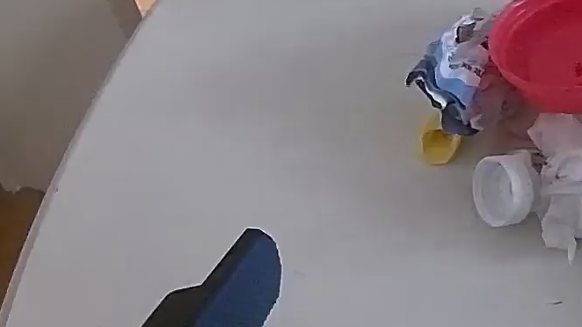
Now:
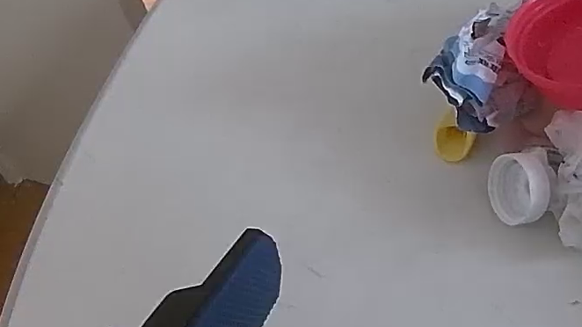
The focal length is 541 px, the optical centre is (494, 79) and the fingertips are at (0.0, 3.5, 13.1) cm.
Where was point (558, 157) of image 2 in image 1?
[541, 159]
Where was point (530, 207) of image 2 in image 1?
[513, 208]
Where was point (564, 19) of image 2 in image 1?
[546, 23]
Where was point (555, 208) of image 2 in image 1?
[538, 210]
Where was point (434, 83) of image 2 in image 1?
[417, 87]
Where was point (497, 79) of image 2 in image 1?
[480, 82]
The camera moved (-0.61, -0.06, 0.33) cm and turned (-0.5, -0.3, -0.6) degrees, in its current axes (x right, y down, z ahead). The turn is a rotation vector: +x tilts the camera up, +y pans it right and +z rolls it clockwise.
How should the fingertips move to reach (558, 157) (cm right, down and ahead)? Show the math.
In image 1: (541, 159)
Lens distortion: small
Without the rotation = (541, 159) rotated by (0.5, 0.3, 0.6) degrees = (543, 155)
Parallax in x = 543 - 558 = -15 px
Pixels from centre = 543 - 494 = 49 px
Depth = (focal length · move right - pixels from centre · move ahead) / parallax = (541 · (-0.61) - 49 · 0.33) / (-15) = (-330.01 - 16.17) / (-15) = -346.18 / (-15) = 23.1 cm
Right of the camera = (x - centre x) · depth / focal length = (558 - 494) · 23.1 / 541 = 2.7 cm
Down from the camera = (y - centre y) · depth / focal length = (157 - 79) · 23.1 / 541 = 3.3 cm
Offset = (right, down, depth) - fingertips = (2.7, 3.3, 23.1) - (0.0, 3.5, 13.1) = (2.7, -0.2, 10.0) cm
Between the fingers? no
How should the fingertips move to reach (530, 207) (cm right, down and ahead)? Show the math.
In image 1: (513, 208)
Lens distortion: small
Without the rotation = (513, 208) rotated by (0.5, 0.3, 0.6) degrees = (514, 203)
Parallax in x = 514 - 530 = -16 px
Pixels from centre = 514 - 494 = 20 px
Depth = (focal length · move right - pixels from centre · move ahead) / parallax = (541 · (-0.61) - 20 · 0.33) / (-16) = (-330.01 - 6.6) / (-16) = -336.61 / (-16) = 21.0 cm
Right of the camera = (x - centre x) · depth / focal length = (530 - 494) · 21.0 / 541 = 1.4 cm
Down from the camera = (y - centre y) · depth / focal length = (207 - 79) · 21.0 / 541 = 5.0 cm
Offset = (right, down, depth) - fingertips = (1.4, 5.0, 21.0) - (0.0, 3.5, 13.1) = (1.4, 1.5, 7.9) cm
Between the fingers? no
